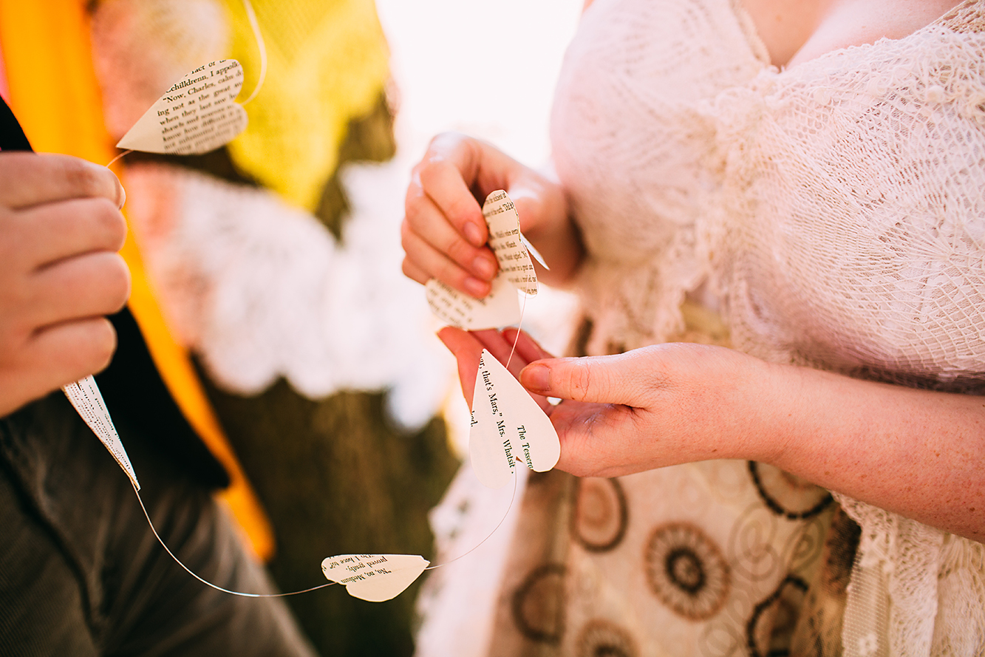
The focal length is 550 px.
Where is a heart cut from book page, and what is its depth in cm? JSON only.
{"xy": [508, 426], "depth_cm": 27.7}
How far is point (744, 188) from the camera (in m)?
0.316
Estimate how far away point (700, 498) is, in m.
0.368
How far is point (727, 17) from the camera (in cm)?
31.0
